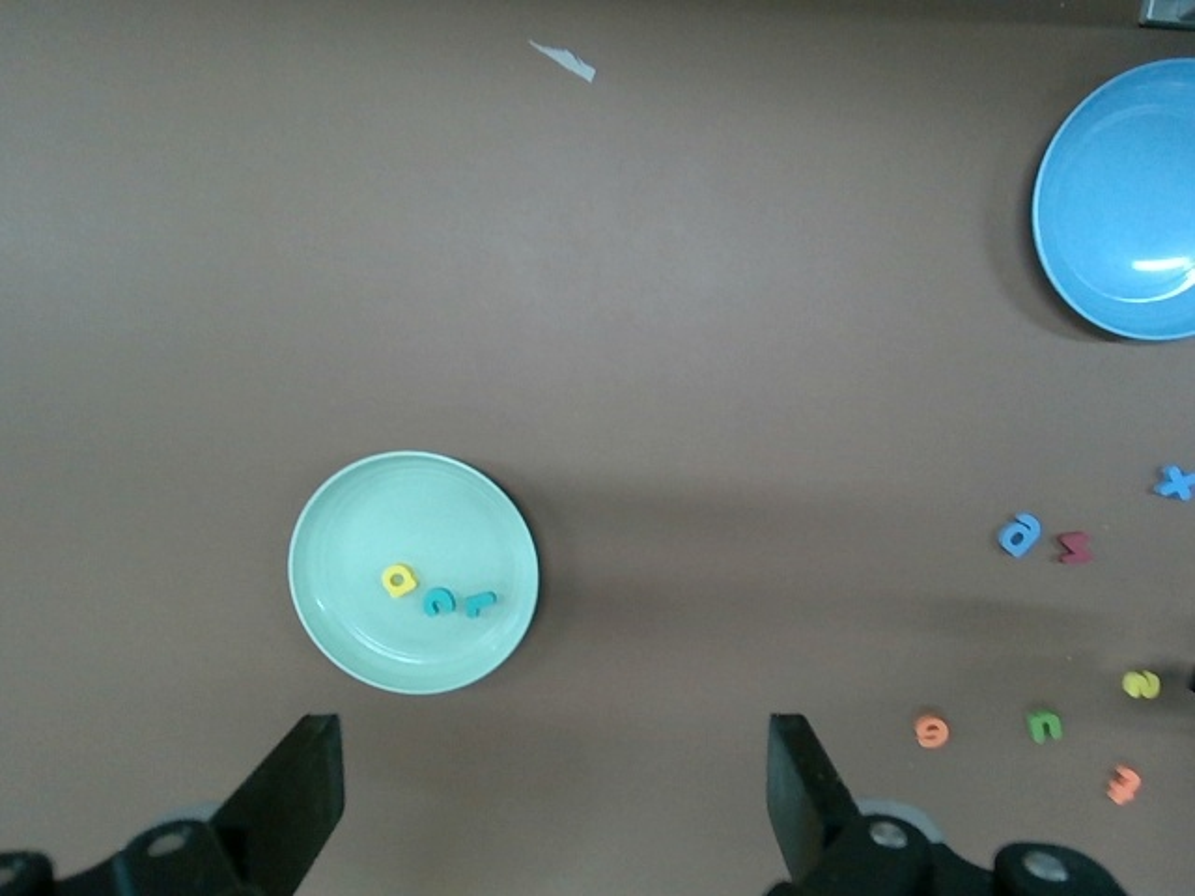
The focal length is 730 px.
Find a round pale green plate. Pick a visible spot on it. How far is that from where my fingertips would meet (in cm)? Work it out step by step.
Where the fingertips would meet: at (557, 729), depth ≈ 16.4 cm
Round pale green plate: at (413, 508), depth ≈ 58.4 cm
Forward = object depth - fingertip depth = 58.4 - 16.4 = 42.0 cm
Right of the fingertips ≈ -14.3 cm
Down from the fingertips ≈ -2.0 cm
Straight-line distance = sqrt(forward^2 + right^2 + down^2) = sqrt(42.0^2 + (-14.3)^2 + (-2.0)^2) = 44.4 cm
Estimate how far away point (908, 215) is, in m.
0.548
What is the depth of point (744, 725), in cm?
60.8
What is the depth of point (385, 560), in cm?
59.0
